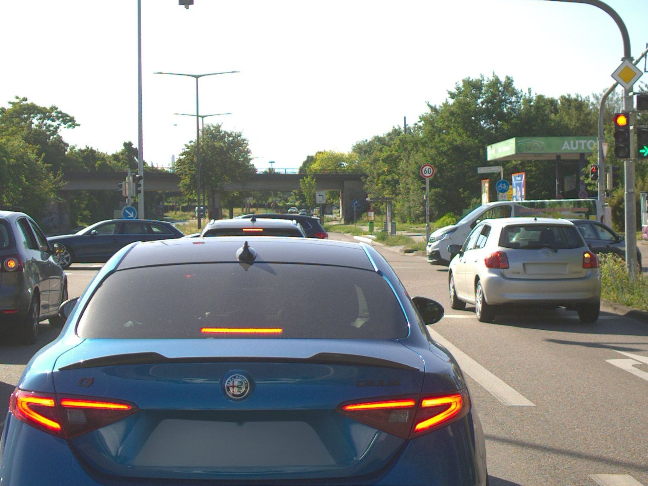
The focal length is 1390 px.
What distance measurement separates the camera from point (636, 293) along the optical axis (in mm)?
22694

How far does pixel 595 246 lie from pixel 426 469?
50.7 feet

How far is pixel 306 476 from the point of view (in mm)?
4618

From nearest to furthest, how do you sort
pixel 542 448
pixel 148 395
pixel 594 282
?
pixel 148 395
pixel 542 448
pixel 594 282

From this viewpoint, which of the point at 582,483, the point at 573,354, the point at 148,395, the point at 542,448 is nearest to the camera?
the point at 148,395

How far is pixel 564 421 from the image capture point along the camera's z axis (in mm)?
10520

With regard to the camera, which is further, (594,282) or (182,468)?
(594,282)

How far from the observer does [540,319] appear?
68.5ft

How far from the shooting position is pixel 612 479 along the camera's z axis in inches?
322

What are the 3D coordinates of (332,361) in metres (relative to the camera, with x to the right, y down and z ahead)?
(0.03, 0.40, 4.70)

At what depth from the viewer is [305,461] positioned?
15.1ft

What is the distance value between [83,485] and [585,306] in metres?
15.7

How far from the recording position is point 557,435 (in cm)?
989

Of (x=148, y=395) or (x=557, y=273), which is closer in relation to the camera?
(x=148, y=395)

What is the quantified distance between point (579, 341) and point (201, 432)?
1337cm

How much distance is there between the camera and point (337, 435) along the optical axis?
4.65 m

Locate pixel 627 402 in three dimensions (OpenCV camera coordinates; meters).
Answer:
(2.56, 1.33, 11.73)

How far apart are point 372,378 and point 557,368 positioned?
1010 centimetres

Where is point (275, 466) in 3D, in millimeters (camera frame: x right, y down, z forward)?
(-161, 732, 4569)

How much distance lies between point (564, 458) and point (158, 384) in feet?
15.8

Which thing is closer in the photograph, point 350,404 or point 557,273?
point 350,404

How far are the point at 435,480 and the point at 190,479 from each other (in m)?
0.82

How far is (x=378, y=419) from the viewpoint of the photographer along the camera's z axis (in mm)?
4622
